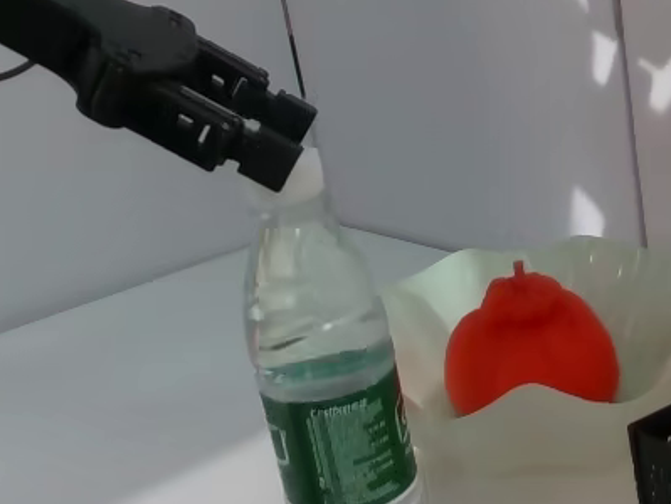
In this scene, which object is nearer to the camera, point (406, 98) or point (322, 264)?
point (322, 264)

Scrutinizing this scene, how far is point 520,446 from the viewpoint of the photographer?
0.46 metres

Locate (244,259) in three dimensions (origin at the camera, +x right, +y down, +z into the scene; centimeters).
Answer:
(-8.3, 0.7, 93.0)

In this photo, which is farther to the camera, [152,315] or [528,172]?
[152,315]

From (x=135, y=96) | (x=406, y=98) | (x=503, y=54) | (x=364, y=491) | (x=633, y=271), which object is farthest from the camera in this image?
(x=406, y=98)

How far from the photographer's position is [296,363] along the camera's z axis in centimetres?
41.0

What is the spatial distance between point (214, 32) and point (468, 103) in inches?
10.78

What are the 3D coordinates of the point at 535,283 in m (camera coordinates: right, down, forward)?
(0.100, 0.016, 0.519)

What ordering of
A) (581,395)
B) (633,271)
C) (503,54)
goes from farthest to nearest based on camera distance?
(503,54)
(633,271)
(581,395)

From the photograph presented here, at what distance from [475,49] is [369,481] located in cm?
38.9

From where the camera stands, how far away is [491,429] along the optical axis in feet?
1.49

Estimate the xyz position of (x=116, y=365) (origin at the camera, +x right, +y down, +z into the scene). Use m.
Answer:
(-0.158, 0.082, 0.730)

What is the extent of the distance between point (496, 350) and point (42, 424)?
31.1 centimetres

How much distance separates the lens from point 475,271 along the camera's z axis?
61.4 centimetres

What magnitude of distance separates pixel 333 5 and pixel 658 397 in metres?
0.51

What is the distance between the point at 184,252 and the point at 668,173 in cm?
46.7

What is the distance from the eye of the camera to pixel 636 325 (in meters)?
0.58

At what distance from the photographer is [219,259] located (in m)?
0.95

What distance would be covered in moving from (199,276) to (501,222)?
0.29 meters

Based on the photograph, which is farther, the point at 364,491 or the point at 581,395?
the point at 581,395

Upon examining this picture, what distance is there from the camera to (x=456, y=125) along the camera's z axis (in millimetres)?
766

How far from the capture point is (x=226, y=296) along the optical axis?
83.3cm

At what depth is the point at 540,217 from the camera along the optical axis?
718mm
